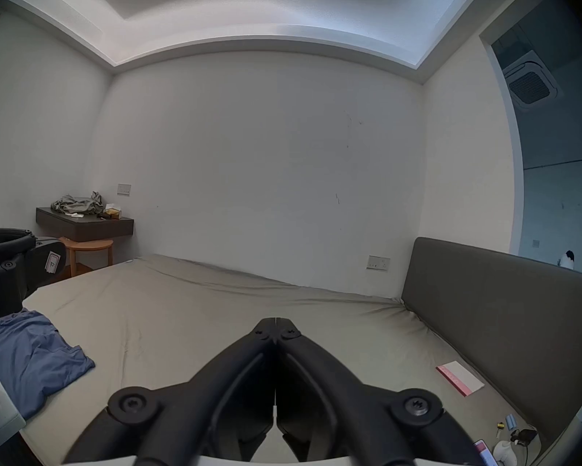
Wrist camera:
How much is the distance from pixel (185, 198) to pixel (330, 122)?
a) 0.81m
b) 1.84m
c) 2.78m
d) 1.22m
d)
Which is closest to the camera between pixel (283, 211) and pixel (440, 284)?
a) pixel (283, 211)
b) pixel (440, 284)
b)
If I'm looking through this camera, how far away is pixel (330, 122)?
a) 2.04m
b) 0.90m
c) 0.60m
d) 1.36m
d)
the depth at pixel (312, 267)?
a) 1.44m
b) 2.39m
a)
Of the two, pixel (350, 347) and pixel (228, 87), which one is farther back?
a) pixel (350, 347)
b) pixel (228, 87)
b)
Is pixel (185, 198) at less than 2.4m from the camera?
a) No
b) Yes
b)
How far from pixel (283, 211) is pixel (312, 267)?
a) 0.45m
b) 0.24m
a)
